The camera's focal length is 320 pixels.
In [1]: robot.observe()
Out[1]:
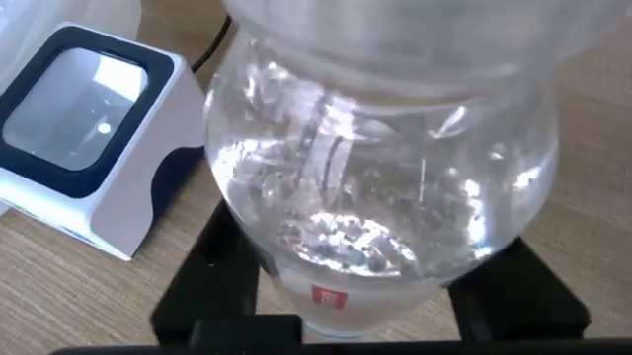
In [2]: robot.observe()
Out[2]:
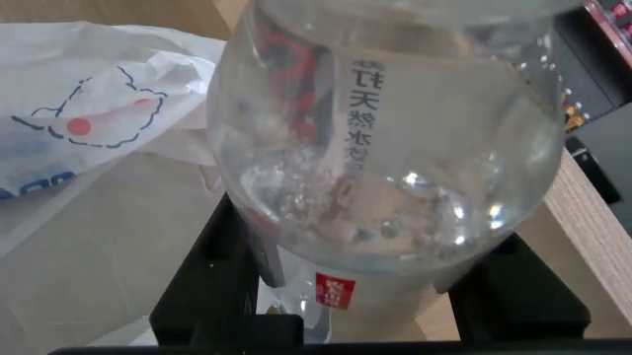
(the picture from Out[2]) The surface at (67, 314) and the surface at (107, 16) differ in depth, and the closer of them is the surface at (67, 314).
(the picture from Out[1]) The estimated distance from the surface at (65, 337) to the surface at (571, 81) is 38.3 centimetres.
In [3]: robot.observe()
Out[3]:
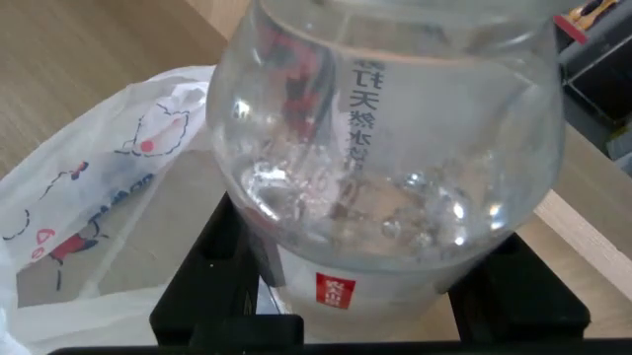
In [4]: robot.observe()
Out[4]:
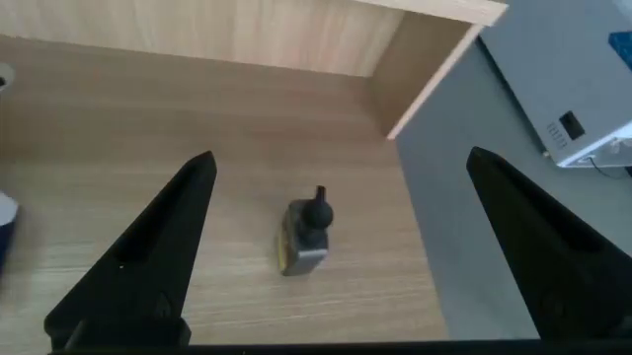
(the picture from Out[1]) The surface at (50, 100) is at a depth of 16.3 centimetres.
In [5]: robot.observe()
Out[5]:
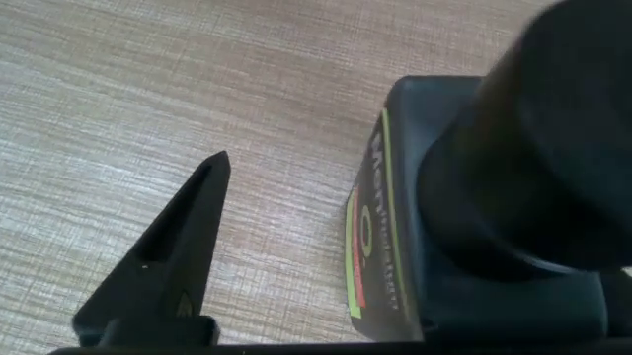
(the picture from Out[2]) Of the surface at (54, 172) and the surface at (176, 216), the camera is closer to the surface at (54, 172).
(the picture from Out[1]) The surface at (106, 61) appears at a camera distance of 17.2 centimetres.
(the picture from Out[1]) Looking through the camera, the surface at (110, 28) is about 23.3 centimetres away.
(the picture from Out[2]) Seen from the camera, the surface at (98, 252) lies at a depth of 22.3 centimetres.
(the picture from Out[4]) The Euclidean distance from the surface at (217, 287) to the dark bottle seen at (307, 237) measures 13.6 centimetres.
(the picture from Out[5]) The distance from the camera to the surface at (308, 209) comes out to 16.0 centimetres.
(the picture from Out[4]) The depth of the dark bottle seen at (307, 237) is 31.9 centimetres.
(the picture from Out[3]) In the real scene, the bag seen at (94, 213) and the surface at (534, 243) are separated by 55.8 centimetres, point to point.
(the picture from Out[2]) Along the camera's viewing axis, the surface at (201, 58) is 25.5 centimetres out.
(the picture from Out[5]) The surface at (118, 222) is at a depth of 15.0 centimetres.
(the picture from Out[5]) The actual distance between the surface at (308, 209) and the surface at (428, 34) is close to 14.0 centimetres.
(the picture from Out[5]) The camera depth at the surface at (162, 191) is 15.7 centimetres.
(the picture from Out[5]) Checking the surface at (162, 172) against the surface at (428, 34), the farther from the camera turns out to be the surface at (428, 34).
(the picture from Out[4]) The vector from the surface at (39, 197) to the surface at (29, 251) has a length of 6.3 centimetres.
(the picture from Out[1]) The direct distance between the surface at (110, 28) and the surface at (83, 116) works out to 11.3 centimetres.
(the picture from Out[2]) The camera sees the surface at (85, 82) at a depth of 21.1 centimetres.
